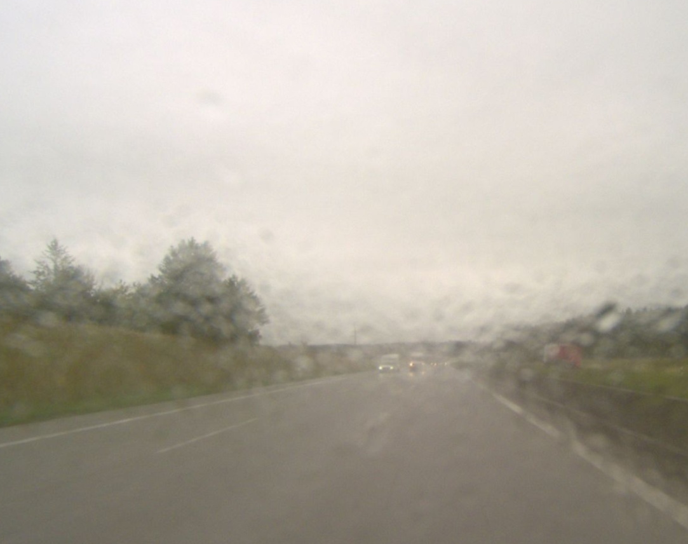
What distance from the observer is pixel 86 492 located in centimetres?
804

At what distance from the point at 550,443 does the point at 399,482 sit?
384 cm

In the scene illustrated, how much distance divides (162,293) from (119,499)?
48.1 m

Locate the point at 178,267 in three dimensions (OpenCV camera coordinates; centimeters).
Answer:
(-1388, 4, 5442)

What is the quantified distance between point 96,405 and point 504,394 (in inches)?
607

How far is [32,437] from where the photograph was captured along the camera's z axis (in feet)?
48.7

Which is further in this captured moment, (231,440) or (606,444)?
(231,440)

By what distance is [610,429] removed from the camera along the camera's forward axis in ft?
30.2

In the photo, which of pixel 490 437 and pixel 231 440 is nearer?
pixel 490 437

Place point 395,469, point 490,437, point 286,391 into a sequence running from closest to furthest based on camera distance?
point 395,469
point 490,437
point 286,391

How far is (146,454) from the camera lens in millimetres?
11098

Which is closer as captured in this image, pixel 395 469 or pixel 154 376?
pixel 395 469

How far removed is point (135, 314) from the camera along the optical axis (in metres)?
71.8

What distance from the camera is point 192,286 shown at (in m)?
53.3

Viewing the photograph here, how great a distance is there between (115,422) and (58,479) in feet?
29.8

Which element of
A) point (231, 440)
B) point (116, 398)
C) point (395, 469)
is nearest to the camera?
point (395, 469)

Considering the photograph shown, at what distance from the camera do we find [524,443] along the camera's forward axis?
32.8 feet

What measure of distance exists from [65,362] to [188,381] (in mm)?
9344

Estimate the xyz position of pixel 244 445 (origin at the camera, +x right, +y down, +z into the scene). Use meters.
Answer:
(-1.88, 3.45, 11.44)

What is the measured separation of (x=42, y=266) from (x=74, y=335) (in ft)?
97.4

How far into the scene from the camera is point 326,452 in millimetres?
10214

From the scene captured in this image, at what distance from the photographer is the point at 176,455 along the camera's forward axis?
10729mm

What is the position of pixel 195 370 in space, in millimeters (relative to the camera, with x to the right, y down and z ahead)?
(-9493, 6776, 39974)
